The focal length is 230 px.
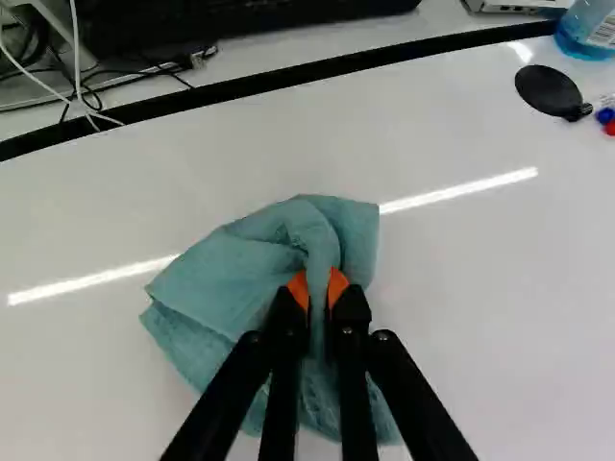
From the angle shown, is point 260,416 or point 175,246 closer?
point 260,416

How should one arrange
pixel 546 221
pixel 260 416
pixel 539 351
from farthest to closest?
pixel 546 221, pixel 539 351, pixel 260 416

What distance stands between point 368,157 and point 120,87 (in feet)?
1.05

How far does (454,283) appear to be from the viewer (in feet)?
0.67

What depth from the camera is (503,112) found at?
26.5 centimetres

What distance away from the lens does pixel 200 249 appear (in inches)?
7.34

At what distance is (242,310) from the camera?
16.8 centimetres

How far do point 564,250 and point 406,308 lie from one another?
0.541 feet

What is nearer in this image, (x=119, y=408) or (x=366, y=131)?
(x=119, y=408)

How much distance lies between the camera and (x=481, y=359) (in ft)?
0.61

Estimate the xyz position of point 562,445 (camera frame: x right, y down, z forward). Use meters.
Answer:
(0.191, 0.159, 0.163)

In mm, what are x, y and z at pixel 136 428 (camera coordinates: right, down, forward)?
(-138, 148, 173)

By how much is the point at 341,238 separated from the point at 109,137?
29.8cm

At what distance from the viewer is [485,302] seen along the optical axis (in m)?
0.20

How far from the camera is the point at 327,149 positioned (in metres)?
0.26

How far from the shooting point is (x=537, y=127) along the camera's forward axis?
10.17 inches

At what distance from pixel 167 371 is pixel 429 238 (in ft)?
0.84

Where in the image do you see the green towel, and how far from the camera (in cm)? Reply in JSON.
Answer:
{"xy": [240, 259], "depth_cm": 18.0}
